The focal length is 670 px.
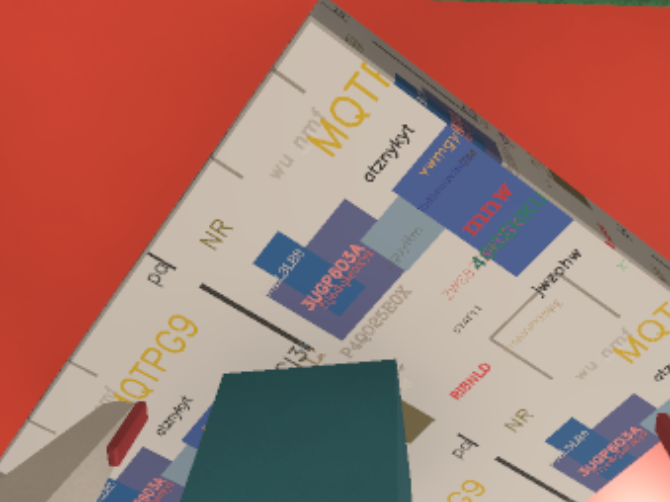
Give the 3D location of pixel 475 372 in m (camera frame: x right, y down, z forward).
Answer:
(0.039, 0.034, 0.185)

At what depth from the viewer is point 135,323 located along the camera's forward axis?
0.185 metres

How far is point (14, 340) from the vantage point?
9.09 inches

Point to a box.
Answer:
[416, 277]

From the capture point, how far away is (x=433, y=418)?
7.66 inches

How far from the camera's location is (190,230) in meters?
0.169

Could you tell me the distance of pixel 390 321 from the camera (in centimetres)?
17.9

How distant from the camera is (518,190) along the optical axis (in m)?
0.157

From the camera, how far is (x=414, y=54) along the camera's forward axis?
0.569 feet

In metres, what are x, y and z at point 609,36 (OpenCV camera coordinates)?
(0.072, -0.056, 0.167)

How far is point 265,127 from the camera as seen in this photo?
0.507 feet
